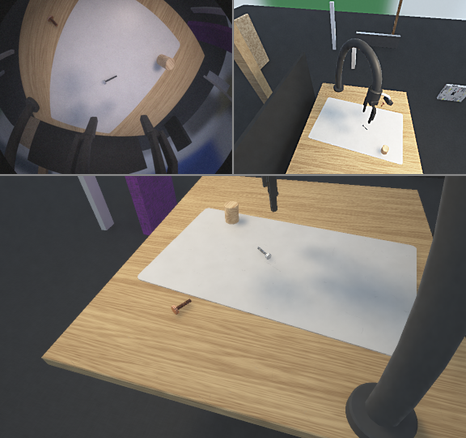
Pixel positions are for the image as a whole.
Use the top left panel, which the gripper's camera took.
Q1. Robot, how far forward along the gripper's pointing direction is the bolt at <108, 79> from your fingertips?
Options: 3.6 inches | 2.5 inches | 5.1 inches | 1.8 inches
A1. 5.1 inches

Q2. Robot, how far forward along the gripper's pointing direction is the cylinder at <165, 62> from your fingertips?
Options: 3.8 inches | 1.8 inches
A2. 3.8 inches

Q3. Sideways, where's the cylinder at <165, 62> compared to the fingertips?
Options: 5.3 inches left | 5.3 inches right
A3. 5.3 inches right

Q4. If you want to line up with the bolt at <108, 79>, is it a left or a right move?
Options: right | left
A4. left

